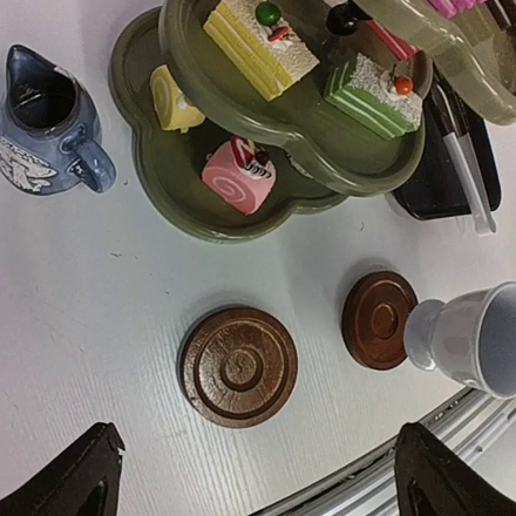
Question: Panning which way, left or right, would be sensible if you want the jug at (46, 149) centred in the shot?
Answer: left

Question: Does the jug appear somewhere other than left of the photo's centre?
Answer: no

